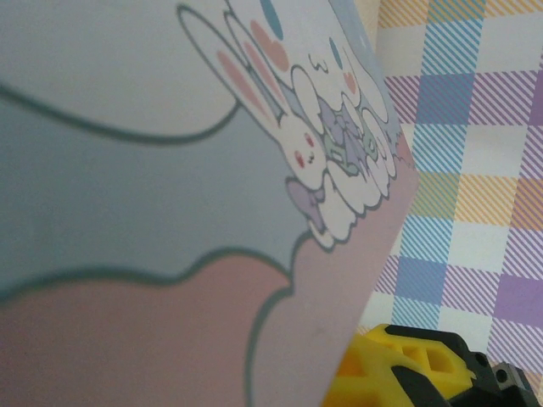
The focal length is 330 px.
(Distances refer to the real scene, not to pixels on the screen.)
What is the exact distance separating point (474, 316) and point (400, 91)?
1.490 feet

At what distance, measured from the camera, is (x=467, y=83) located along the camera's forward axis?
580 mm

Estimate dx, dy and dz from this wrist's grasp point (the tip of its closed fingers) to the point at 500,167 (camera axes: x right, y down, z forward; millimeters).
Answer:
(409, -100, 485)

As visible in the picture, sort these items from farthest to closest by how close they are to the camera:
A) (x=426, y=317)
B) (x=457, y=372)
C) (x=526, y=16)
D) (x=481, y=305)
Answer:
(x=426, y=317) > (x=481, y=305) > (x=526, y=16) > (x=457, y=372)

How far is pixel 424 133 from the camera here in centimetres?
62.4

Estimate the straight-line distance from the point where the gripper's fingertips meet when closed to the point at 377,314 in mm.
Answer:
698

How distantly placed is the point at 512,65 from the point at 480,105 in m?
0.07

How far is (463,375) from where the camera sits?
142 millimetres

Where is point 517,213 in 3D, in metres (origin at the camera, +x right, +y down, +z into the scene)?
(0.440, 0.015, 0.577)

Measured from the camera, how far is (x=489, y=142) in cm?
58.0

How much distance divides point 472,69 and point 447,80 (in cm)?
4.0

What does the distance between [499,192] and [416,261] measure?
0.639 ft

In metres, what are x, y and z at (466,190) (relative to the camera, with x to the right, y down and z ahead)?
(0.367, -0.026, 0.607)

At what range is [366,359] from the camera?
0.07m

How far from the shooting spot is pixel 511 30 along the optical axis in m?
0.54

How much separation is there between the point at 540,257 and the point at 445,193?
18.5 centimetres

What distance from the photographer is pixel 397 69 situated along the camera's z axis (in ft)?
2.06

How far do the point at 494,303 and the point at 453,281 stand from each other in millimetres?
76

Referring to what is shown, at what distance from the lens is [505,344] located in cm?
61.7

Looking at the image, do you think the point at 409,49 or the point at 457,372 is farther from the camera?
the point at 409,49

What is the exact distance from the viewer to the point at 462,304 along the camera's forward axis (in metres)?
0.64

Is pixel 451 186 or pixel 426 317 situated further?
pixel 426 317

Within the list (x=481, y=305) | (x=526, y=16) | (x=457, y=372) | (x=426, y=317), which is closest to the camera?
(x=457, y=372)

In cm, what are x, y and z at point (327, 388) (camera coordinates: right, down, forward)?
(1.1, 3.2, 5.8)

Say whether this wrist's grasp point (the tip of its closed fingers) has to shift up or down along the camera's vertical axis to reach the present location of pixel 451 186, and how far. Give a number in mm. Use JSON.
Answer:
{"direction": "up", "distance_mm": 70}
